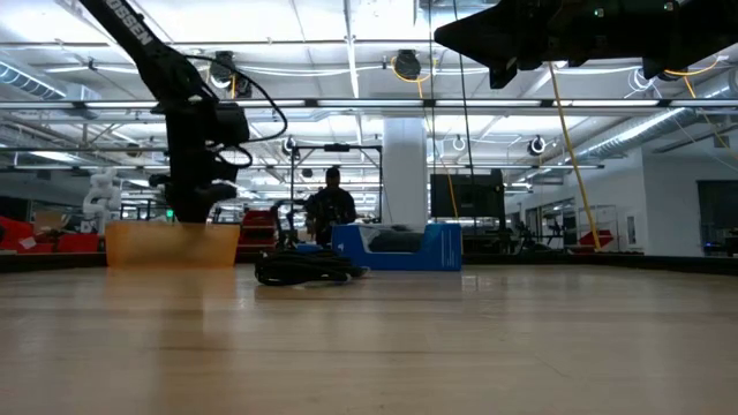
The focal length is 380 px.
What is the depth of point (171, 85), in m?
0.561
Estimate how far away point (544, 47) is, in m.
0.337
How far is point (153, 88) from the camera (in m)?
0.583
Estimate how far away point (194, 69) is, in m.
0.581
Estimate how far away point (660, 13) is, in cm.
32.4
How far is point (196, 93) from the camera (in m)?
0.583
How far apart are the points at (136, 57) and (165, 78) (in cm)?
5.2
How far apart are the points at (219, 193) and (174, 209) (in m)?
0.122
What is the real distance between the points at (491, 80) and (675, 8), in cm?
17.1
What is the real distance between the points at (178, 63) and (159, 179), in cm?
19.5
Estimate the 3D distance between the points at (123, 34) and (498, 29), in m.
0.504
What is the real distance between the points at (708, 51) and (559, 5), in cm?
19.6
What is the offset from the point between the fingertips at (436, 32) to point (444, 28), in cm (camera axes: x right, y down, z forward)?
0.6, -0.1, -0.6
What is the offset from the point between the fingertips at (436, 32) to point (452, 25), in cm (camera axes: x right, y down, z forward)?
1.4, -0.2, -0.9
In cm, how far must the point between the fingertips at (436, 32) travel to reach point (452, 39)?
1.9
